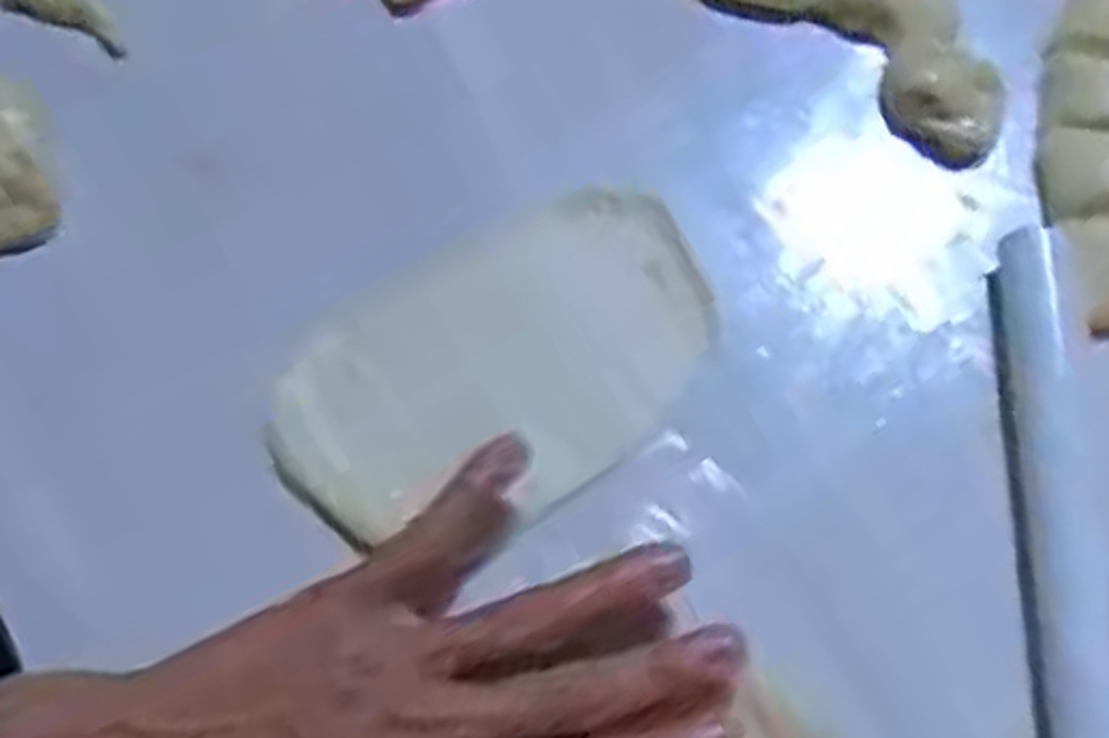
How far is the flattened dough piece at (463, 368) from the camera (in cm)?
43.9
